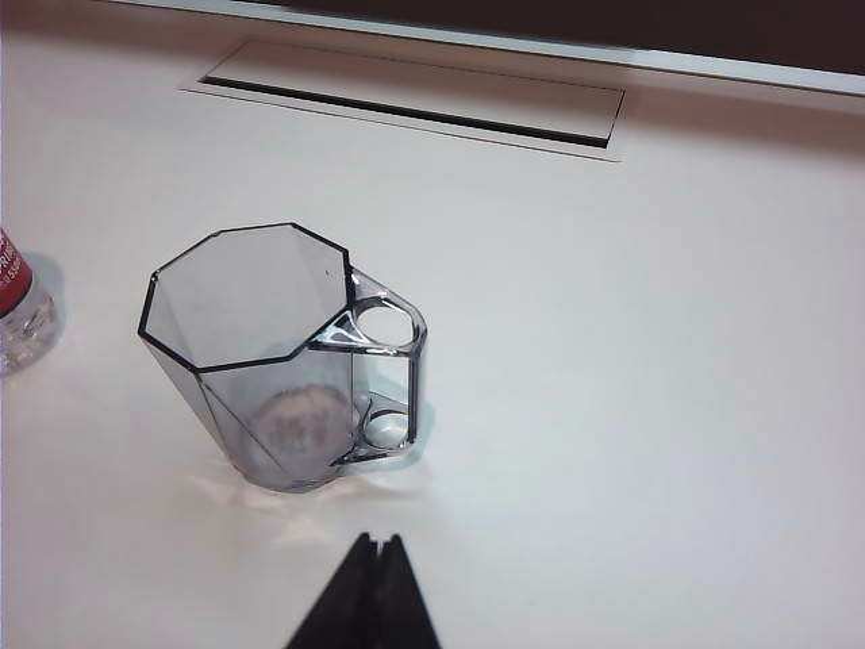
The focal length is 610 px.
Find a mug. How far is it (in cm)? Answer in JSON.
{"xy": [250, 314], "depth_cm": 27.7}
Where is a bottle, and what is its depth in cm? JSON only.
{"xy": [29, 314], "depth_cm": 35.0}
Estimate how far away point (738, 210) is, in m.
0.418
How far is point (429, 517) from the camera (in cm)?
27.7
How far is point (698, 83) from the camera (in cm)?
53.5
